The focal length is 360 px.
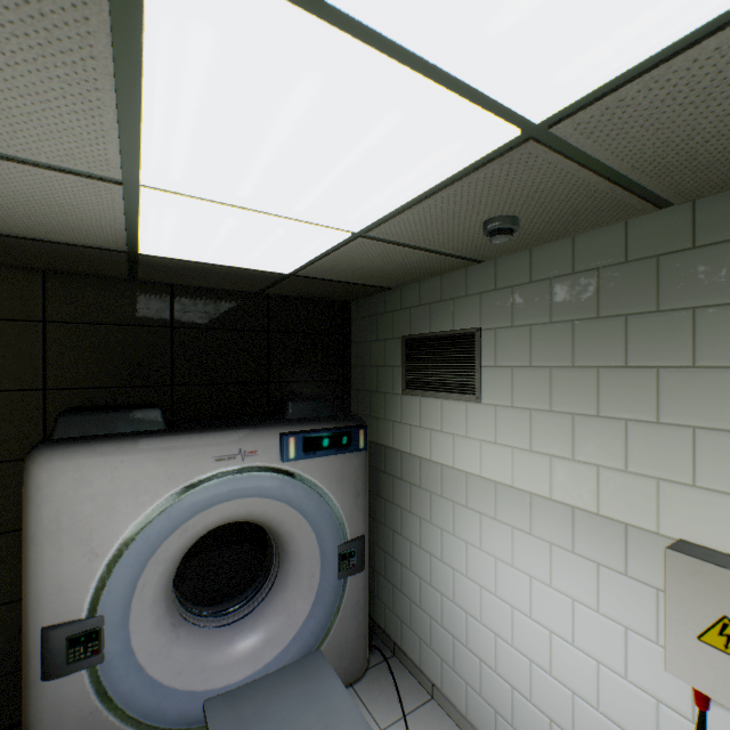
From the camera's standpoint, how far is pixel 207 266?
2523mm

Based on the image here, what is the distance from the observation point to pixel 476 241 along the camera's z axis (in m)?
2.01

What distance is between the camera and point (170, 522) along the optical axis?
2.20m

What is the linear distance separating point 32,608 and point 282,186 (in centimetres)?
248

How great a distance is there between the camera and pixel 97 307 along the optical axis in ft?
9.14

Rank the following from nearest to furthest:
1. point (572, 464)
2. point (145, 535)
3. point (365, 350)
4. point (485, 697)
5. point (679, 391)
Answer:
point (679, 391) → point (572, 464) → point (145, 535) → point (485, 697) → point (365, 350)

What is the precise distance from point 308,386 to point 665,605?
9.70 feet

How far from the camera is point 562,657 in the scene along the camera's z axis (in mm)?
2008

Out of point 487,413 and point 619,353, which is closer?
point 619,353

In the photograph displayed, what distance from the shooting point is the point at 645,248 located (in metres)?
1.68

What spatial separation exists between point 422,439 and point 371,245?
164cm

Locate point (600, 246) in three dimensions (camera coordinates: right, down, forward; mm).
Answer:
(1190, -597, 1845)

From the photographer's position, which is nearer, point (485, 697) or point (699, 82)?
point (699, 82)

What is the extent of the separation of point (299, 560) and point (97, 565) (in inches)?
50.8

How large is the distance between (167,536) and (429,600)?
2.04m

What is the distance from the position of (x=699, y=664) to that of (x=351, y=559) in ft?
6.68

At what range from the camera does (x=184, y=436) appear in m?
2.31

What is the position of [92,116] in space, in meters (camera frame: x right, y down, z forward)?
(-0.75, -0.68, 1.00)

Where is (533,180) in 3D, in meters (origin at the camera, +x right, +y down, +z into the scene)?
(0.62, -0.68, 1.35)

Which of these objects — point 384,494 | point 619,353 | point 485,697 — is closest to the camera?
point 619,353

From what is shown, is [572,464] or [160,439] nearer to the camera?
[572,464]

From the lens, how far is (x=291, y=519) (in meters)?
2.69

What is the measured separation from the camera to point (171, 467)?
2.23 metres
